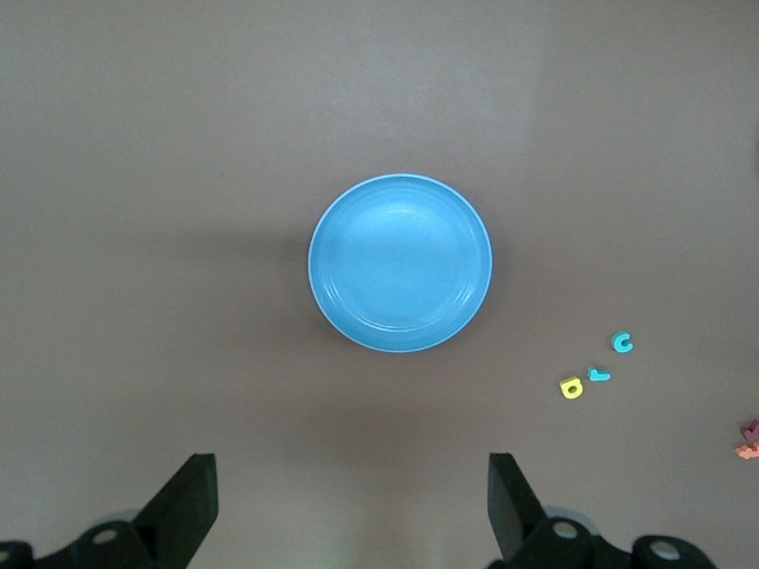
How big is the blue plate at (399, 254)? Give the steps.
True size ≈ 19.6 cm
Edge pixels: (308, 263), (491, 263)
Size in pixels = 491 - 308 = 183 px
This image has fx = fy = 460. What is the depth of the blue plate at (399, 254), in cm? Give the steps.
Distance = focal length * true size / size in pixels = 460 * 19.6 / 183 = 49.3 cm
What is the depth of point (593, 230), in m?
0.515
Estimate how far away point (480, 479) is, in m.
0.608
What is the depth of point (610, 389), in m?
0.575
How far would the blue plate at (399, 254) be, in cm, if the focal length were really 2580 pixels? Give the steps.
Distance = focal length * true size / size in pixels = 2580 * 19.6 / 183 = 276.3 cm
